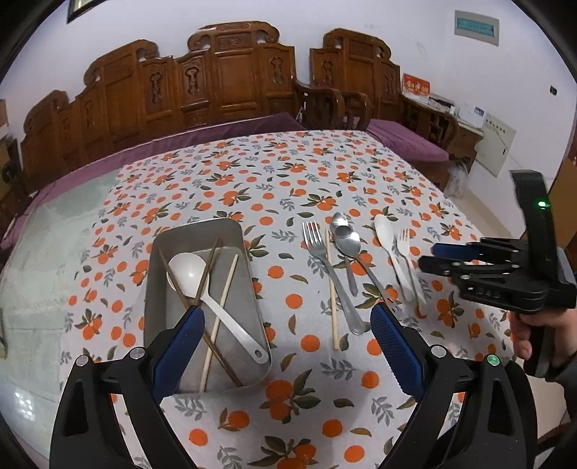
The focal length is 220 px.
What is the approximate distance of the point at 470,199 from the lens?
1.341m

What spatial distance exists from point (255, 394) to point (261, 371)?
0.086ft

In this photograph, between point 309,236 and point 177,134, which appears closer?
point 309,236

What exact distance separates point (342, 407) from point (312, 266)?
18.7 cm

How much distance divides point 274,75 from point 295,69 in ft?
0.539

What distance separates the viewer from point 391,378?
197 mm

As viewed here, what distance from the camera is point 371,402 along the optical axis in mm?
181

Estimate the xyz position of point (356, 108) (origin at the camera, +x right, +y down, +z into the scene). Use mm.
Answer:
(323, -648, 865)

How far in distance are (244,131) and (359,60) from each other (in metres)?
0.960

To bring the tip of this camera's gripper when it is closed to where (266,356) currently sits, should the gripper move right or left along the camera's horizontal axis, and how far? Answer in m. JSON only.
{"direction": "left", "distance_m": 0.022}

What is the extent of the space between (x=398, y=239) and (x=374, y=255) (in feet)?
0.220

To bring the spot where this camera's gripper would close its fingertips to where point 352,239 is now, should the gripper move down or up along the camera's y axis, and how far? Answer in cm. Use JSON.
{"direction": "up", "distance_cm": 4.4}

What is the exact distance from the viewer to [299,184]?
1.444 feet

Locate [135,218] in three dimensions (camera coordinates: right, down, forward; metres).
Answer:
(-0.306, -0.054, 0.365)

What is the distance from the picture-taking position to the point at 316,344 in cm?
23.0

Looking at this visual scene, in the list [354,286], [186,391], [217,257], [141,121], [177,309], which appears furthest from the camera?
[141,121]

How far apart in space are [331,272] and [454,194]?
1.756 m

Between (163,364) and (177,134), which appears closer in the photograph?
(163,364)

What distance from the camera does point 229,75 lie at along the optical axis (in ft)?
3.100

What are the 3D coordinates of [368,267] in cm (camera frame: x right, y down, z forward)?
(11.3, 3.1, 29.9)

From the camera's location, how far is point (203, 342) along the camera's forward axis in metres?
0.223

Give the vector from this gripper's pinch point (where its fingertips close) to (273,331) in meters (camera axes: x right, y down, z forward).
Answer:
(-0.017, 0.063, 0.109)

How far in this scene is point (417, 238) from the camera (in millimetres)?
347

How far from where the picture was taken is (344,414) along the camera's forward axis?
0.572ft

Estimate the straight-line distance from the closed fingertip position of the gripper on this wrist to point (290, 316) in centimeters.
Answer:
13.2

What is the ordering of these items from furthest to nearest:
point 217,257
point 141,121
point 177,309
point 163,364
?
point 141,121 > point 217,257 > point 177,309 > point 163,364
